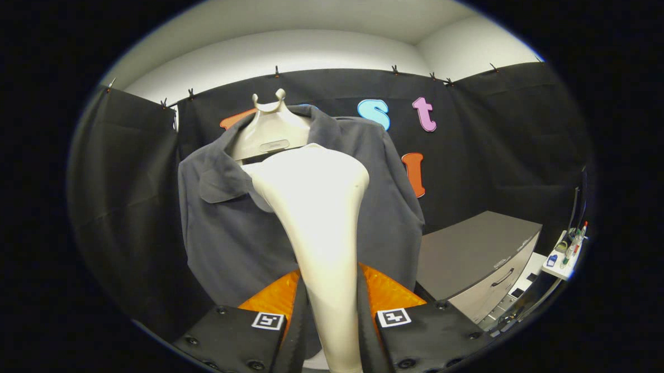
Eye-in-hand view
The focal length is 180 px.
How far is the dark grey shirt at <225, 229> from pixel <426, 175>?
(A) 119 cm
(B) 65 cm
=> A
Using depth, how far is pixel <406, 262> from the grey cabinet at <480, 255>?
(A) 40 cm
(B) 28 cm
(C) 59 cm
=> B
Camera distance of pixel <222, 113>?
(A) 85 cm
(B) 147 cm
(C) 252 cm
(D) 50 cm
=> A
